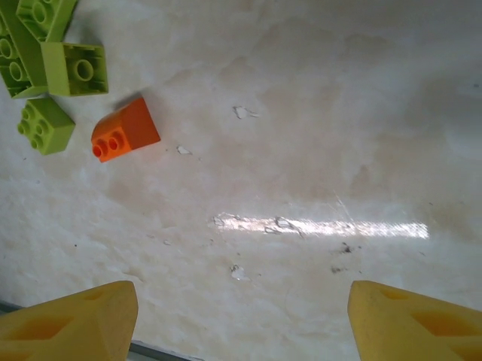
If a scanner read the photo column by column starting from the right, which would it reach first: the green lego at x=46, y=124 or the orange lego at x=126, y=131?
The orange lego.
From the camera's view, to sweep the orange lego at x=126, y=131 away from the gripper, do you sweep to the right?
No.
